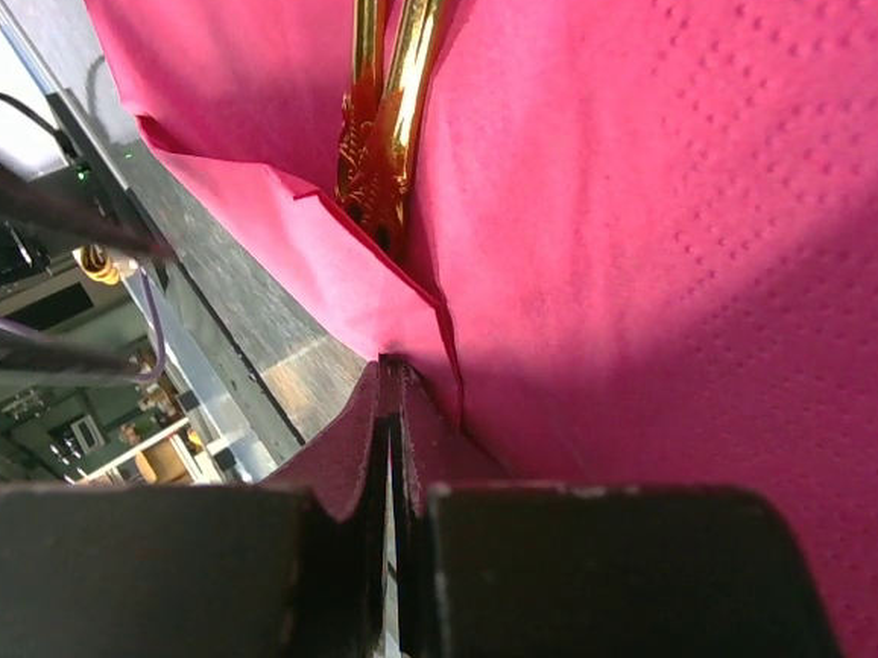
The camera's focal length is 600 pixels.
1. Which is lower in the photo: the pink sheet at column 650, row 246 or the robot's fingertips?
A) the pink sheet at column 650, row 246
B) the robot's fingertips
B
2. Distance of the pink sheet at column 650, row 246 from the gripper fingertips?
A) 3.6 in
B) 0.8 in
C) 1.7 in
A
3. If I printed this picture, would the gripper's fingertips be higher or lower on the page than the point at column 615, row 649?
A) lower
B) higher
B
